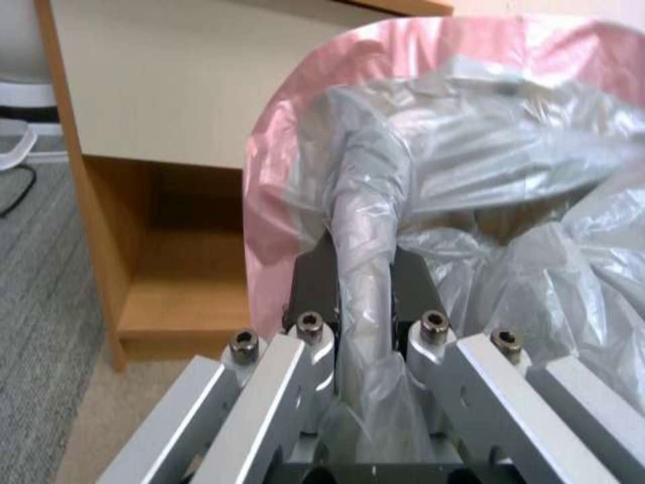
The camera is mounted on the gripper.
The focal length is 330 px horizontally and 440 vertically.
How far from the camera would you say the surface at x=126, y=170 is? Report lengths in cm.
=> About 48.0cm
What is the distance between the camera and the surface at x=510, y=115? Report lengths in cm.
=> About 14.7cm
Measure the surface at x=203, y=197 to the surface at x=77, y=429, straight line. Report lengths in cm.
=> About 37.4cm
The surface at x=203, y=197 or the surface at x=158, y=292: which one is nearer the camera?
=> The surface at x=158, y=292
Please tell me the depth of the surface at x=342, y=85 as seen from the camera. Report lengths in cm.
=> About 14.0cm
Checking: how far is the surface at x=552, y=172 from my camera right now? Report lengths in cm.
=> About 14.8cm
Estimate the distance between the camera and the surface at x=77, y=429. Report lengths in cm.
=> About 43.5cm
